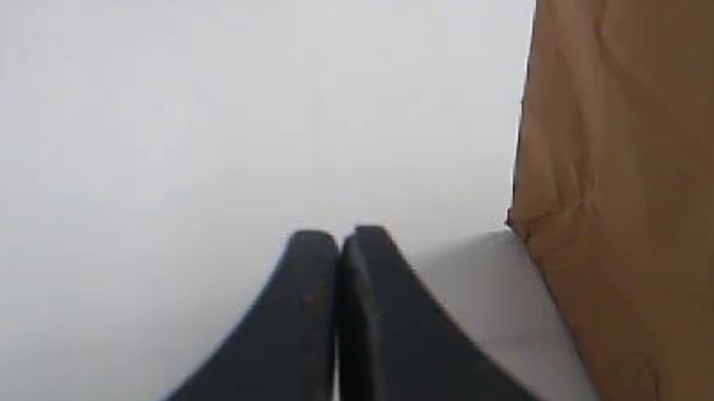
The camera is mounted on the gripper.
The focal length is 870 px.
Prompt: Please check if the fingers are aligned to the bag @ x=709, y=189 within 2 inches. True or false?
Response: false

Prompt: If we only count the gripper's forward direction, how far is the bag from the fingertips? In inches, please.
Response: 4.5 inches

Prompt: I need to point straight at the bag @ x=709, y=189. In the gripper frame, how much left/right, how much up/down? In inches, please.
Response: 4.0 inches right, 1.5 inches down

